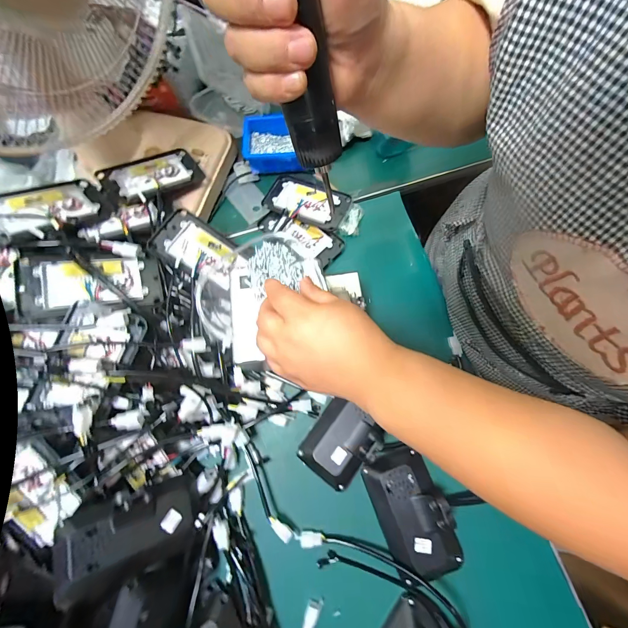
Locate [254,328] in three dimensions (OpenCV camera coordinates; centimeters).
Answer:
(-7.2, 1.7, 36.3)

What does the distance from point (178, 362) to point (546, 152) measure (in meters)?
0.472

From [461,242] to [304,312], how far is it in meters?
0.241

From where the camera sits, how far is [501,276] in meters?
0.288

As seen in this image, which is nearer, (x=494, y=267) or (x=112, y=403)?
(x=494, y=267)

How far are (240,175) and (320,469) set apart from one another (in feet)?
1.809

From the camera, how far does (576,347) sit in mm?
232

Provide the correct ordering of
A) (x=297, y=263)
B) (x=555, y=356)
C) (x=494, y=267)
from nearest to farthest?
1. (x=555, y=356)
2. (x=494, y=267)
3. (x=297, y=263)

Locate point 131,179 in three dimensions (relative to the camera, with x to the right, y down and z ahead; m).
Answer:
(-0.304, -0.225, 0.490)

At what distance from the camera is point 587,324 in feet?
0.701

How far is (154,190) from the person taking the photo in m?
0.483

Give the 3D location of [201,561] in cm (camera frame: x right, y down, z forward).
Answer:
(-14.8, 32.3, 39.6)

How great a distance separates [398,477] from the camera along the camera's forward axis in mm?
431

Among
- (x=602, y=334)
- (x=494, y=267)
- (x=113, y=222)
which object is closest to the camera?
(x=602, y=334)

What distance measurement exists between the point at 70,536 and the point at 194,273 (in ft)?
1.142

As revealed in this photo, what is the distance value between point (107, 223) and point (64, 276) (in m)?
0.106

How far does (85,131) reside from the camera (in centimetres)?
41.8

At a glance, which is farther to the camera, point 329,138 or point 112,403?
point 112,403

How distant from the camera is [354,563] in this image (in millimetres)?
425

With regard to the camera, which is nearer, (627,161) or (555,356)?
(627,161)

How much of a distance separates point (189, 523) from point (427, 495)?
12.63 inches

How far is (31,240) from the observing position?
38.0cm

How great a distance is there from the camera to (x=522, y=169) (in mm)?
205
